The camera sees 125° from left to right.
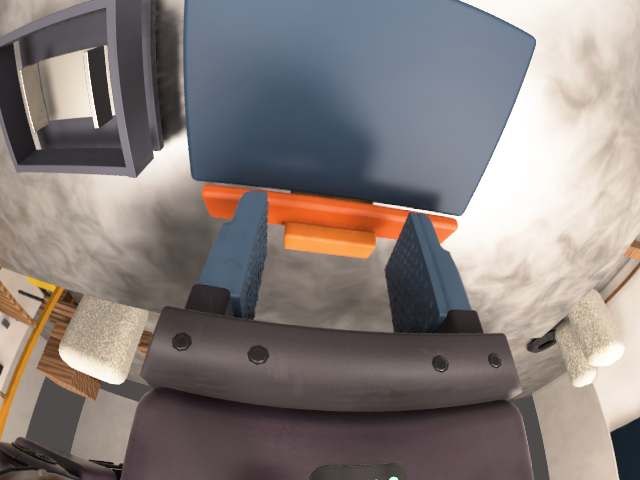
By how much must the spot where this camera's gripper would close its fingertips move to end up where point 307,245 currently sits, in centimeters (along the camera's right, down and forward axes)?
(-1.3, 0.5, 2.8)

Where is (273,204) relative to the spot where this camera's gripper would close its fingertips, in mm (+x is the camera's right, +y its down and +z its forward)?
(-29, -15, 11)

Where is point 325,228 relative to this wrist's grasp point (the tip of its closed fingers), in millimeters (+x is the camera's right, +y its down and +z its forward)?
(-3, -4, 25)

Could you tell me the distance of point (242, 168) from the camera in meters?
0.152

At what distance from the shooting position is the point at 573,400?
3.113 metres

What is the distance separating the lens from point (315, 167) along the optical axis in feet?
0.497

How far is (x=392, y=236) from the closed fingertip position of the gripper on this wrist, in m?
0.048

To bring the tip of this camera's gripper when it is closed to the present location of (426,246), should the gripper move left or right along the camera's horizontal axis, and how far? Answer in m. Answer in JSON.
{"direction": "right", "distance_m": 0.034}

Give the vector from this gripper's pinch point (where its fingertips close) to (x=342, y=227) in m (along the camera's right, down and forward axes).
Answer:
(0.006, -0.004, 0.027)

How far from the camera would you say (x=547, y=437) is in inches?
131.72

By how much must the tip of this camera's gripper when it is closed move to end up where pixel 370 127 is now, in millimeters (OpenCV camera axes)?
(19, -53, 4)

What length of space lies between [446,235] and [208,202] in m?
0.132

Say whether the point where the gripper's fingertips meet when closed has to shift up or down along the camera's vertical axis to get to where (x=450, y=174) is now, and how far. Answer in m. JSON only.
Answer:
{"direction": "up", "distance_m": 0.034}

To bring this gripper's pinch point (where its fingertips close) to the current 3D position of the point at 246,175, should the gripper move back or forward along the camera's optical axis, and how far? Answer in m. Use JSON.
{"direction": "forward", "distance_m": 0.024}

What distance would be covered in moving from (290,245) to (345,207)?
0.038 meters

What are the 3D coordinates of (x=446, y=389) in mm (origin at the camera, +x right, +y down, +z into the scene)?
(30, 35, 58)

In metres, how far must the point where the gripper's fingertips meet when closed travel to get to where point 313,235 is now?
0.024

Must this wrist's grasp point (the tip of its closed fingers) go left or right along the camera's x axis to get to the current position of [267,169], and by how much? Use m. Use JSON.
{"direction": "left", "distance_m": 0.034}

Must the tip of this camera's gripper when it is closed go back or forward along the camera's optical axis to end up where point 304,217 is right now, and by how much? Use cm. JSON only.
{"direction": "forward", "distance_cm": 2.1}

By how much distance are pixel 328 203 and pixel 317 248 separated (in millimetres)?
29
